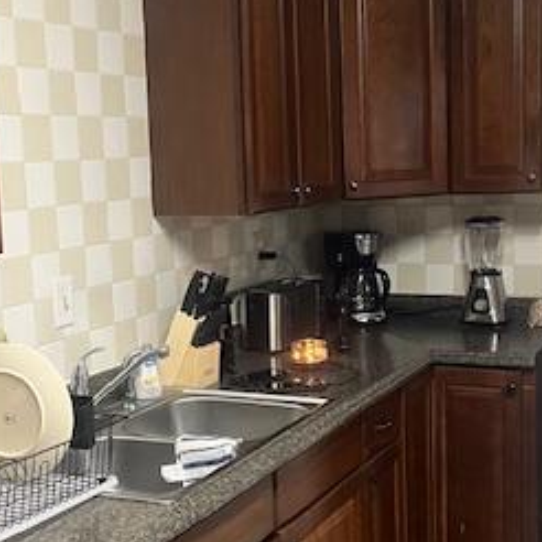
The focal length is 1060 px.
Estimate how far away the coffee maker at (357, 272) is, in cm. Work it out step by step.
Endpoints: (357, 230), (357, 324)
True span ≈ 32.7 cm
Span in pixels = 324 − 230 = 94 px
Distance = focal length × true span ÷ span in pixels = 1060 × 32.7 ÷ 94 = 368.7 cm
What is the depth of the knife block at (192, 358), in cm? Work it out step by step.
Endpoints: (179, 310), (178, 390)
True span ≈ 20.5 cm
Span in pixels = √((179 − 178)² + (390 − 310)²) = 80 px
Distance = focal length × true span ÷ span in pixels = 1060 × 20.5 ÷ 80 = 271.6 cm
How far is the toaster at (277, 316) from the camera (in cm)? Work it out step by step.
Endpoints: (230, 316), (323, 316)
True span ≈ 27.0 cm
Span in pixels = 323 − 230 = 93 px
Distance = focal length × true span ÷ span in pixels = 1060 × 27.0 ÷ 93 = 307.7 cm
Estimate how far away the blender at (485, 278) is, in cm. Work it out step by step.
Endpoints: (484, 215), (485, 326)
True span ≈ 36.6 cm
Span in pixels = √((485 − 484)² + (326 − 215)²) = 111 px
Distance = focal length × true span ÷ span in pixels = 1060 × 36.6 ÷ 111 = 349.5 cm
